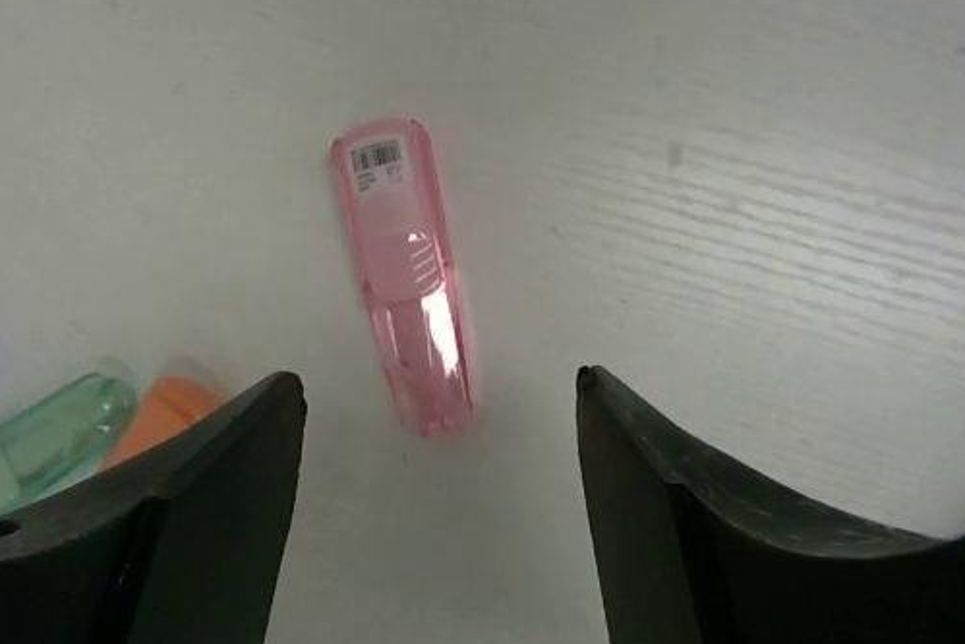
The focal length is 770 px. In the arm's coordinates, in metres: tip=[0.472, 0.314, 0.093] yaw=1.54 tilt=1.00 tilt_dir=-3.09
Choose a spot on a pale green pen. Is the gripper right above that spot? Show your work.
Pale green pen: pixel (60, 438)
Where the gripper would land: (477, 385)
Gap right in the image ≈ -0.117 m
Gap up in the image ≈ -0.013 m
Image right, in the arm's axes = (cos(yaw), sin(yaw)) = (cos(1.54), sin(1.54)) = (0.031, 1.000)
Image up, in the arm's axes = (-sin(yaw), cos(yaw)) = (-1.000, 0.031)
Move = gap right × image right + gap up × image up = -0.117 × (0.031, 1.000) + (-0.013) × (-1.000, 0.031) = (0.009, -0.117) m
Goal = tip + move = (0.472, 0.314) + (0.009, -0.117) = (0.481, 0.197) m
Length of the move = √(0.009² + (-0.117)²) = 0.117 m
Lined up (within 0.02 m)? 0.117 ≥ 0.02, so no
